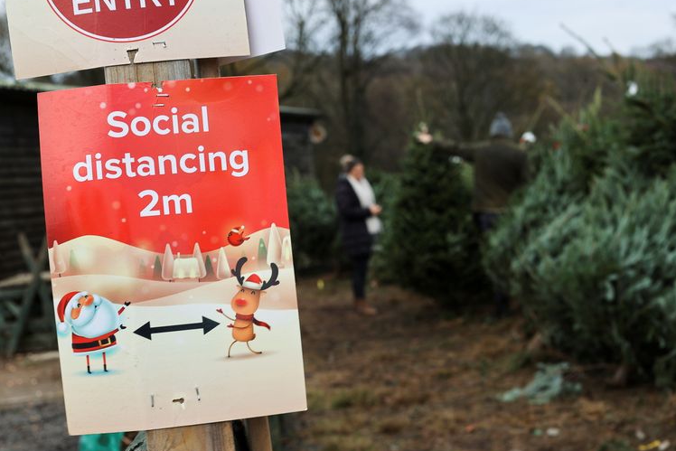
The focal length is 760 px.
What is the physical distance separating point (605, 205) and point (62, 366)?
464cm

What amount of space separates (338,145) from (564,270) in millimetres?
25750

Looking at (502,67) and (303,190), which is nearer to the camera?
(303,190)

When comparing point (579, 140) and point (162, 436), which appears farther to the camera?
point (579, 140)

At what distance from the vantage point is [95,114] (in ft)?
5.21

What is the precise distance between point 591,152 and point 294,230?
6.76m

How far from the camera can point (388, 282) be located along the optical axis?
10.9m

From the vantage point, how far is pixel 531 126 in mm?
8386

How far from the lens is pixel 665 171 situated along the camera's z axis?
5.72 meters

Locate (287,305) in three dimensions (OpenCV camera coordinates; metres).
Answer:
(-0.11, 0.17, 1.63)

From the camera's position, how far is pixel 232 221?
63.6 inches

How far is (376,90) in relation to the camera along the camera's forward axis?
3315 cm

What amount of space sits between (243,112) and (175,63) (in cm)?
18

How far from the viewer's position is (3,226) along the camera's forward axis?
34.4 feet

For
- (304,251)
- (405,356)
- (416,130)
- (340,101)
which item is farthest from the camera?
(340,101)

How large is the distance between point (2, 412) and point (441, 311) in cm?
473

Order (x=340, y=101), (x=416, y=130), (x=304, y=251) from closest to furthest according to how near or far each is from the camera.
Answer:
(x=416, y=130) → (x=304, y=251) → (x=340, y=101)

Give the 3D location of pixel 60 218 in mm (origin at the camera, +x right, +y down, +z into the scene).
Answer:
(-582, -15, 1593)

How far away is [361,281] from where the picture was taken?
893 cm

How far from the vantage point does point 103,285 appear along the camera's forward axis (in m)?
1.59

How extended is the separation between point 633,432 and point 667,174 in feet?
6.51

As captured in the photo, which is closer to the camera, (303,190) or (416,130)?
(416,130)

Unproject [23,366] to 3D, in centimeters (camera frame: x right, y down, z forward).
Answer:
(-317, 142, 769)
